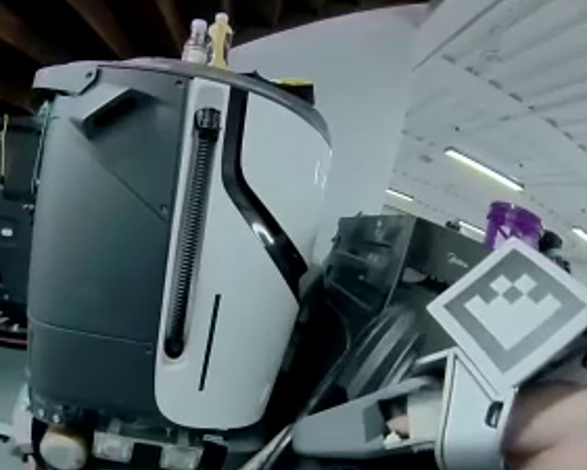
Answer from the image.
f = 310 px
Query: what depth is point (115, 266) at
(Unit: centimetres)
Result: Roughly 57.2 centimetres
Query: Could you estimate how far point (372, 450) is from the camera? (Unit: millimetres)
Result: Roughly 150 millimetres
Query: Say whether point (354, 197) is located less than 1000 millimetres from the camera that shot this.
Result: Nope
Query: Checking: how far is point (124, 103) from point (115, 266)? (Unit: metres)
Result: Roughly 0.324 metres
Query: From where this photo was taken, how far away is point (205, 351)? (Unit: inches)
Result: Roughly 25.3 inches
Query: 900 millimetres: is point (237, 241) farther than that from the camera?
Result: Nope
